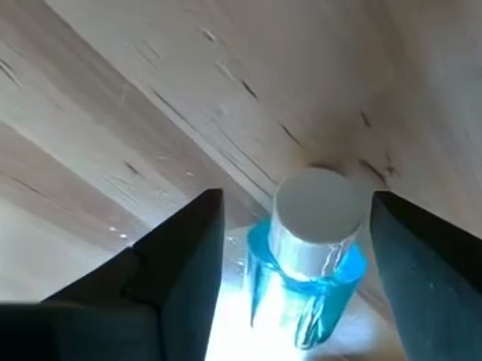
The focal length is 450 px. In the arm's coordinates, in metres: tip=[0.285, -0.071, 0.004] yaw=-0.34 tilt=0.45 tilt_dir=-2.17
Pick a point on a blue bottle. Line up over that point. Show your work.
Blue bottle: pixel (312, 226)
Spot straight below the gripper: (296, 219)
Offset right in the image ≈ 0.003 m
Offset up in the image ≈ 0.009 m
Image right, in the arm's axes = (cos(yaw), sin(yaw)) = (cos(-0.34), sin(-0.34)) = (0.943, -0.333)
Image up, in the arm's axes = (-sin(yaw), cos(yaw)) = (0.333, 0.943)
Move = offset right * image right + offset up * image up = 0.003 * (0.943, -0.333) + 0.009 * (0.333, 0.943) = (0.006, 0.007) m
Target = tip + move = (0.285, -0.071) + (0.006, 0.007) = (0.291, -0.064) m
Length of the move = sqrt(0.006^2 + 0.007^2) = 0.009 m
Already lined up (within 0.02 m)? 0.009 < 0.02, so yes
